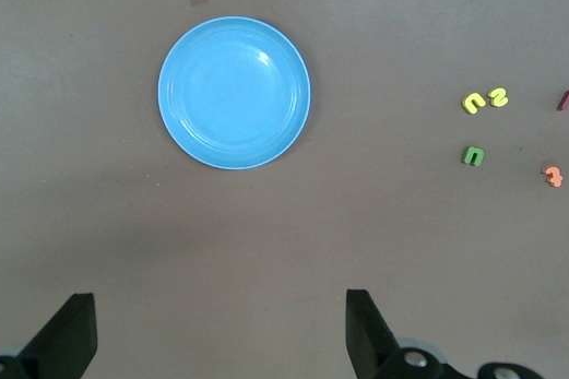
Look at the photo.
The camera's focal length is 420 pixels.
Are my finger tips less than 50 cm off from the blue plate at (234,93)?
yes
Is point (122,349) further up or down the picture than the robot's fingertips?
down
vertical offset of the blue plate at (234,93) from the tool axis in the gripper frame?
9.0 cm up
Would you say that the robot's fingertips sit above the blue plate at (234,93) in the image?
no
